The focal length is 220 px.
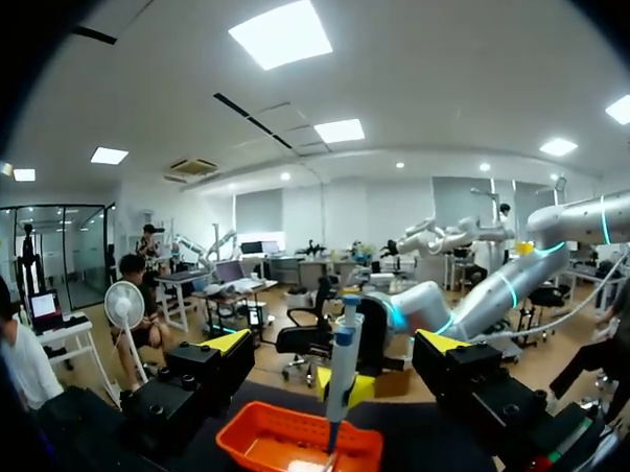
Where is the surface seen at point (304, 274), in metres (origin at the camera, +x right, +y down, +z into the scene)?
(-0.193, 0.695, 4.014)

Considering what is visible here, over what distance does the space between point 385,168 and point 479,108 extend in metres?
2.543

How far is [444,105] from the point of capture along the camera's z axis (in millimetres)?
1863

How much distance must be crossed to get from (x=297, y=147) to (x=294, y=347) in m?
2.900

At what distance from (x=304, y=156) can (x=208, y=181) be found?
2194 mm

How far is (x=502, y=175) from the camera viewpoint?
364.5 centimetres

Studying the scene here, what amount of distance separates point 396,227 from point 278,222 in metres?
2.779

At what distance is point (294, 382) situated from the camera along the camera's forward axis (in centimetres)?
156.9

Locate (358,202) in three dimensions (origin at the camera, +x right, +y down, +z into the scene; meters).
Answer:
(0.983, -0.774, 4.914)

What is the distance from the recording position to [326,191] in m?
5.130

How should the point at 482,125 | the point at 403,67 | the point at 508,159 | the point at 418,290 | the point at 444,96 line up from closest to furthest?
the point at 418,290, the point at 403,67, the point at 444,96, the point at 482,125, the point at 508,159

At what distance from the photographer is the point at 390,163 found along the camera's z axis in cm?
385.0

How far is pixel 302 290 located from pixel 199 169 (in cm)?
299.4

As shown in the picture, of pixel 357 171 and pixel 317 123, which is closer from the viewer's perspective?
pixel 317 123

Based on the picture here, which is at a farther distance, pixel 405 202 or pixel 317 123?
pixel 405 202

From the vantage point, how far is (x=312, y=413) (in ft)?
1.422

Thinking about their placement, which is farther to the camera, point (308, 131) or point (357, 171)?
point (357, 171)

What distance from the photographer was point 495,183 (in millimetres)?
4053

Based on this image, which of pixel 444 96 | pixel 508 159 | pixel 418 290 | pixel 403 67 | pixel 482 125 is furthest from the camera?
pixel 508 159

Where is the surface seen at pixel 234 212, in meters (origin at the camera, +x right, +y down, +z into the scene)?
(-2.183, -0.656, 5.735)

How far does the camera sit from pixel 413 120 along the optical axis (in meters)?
2.353

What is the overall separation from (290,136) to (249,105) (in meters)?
0.972

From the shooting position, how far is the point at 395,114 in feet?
7.381
